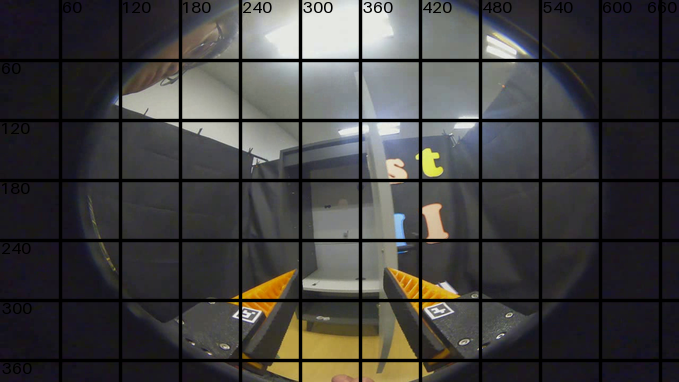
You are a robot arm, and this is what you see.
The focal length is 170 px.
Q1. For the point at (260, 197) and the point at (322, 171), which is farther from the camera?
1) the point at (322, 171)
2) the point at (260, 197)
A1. 2)

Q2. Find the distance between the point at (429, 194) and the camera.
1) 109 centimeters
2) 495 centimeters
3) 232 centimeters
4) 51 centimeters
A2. 1)

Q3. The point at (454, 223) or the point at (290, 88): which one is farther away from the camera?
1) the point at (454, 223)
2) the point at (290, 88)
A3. 2)

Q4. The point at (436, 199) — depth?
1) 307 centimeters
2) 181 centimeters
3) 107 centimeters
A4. 3)

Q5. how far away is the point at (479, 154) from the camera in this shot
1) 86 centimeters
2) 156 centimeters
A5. 1)

